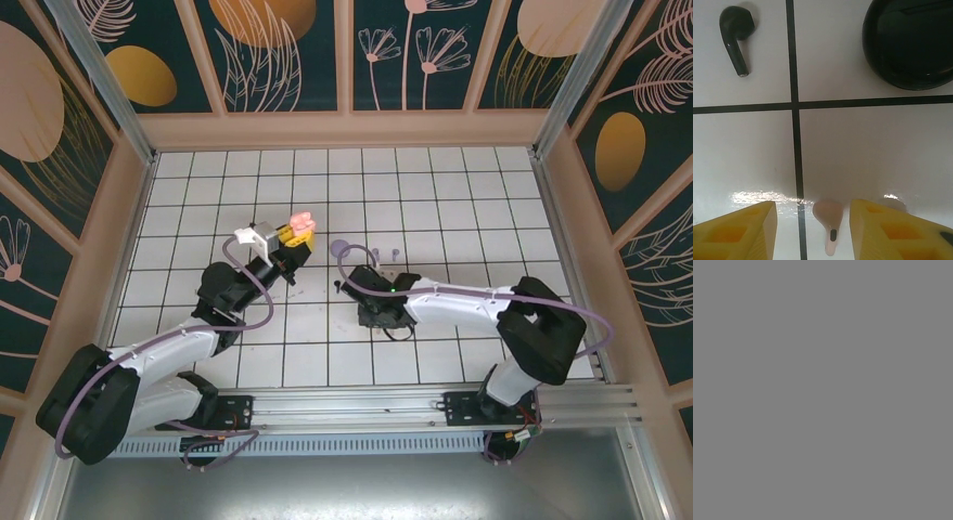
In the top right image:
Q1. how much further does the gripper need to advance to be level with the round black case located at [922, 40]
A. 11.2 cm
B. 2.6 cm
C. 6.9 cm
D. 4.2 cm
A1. B. 2.6 cm

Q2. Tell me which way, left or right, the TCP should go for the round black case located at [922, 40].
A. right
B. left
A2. A. right

